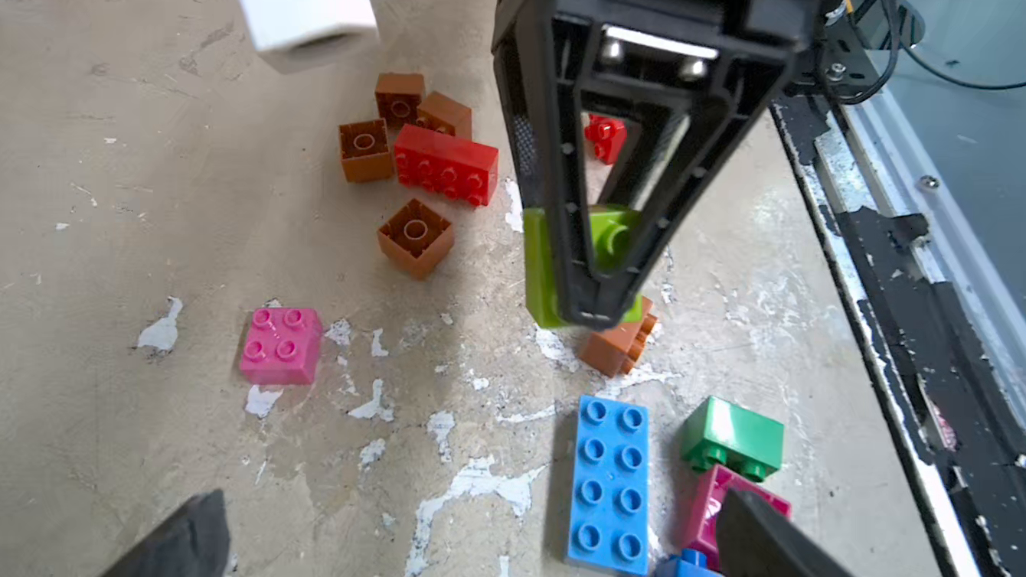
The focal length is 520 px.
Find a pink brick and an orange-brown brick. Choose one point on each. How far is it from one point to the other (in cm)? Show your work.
Pink brick: at (281, 347), depth ≈ 25.2 cm
Orange-brown brick: at (613, 350), depth ≈ 24.5 cm
Offset in the image plane ≈ 16.1 cm
Depth offset = 25.2 - 24.5 = 0.7 cm
Total distance = sqrt(offset in the image plane^2 + depth offset^2) = sqrt(16.1^2 + 0.7^2) = 16.1 cm
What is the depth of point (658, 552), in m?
0.222
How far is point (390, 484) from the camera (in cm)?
23.8
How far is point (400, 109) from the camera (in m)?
0.361
